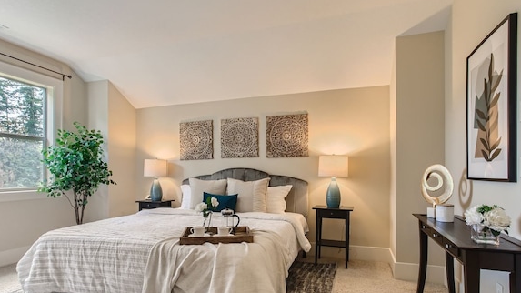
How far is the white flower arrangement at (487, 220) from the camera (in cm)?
157.7
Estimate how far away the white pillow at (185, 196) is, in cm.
412.9
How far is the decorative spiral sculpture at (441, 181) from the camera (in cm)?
238.1
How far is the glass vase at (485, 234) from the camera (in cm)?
162.5
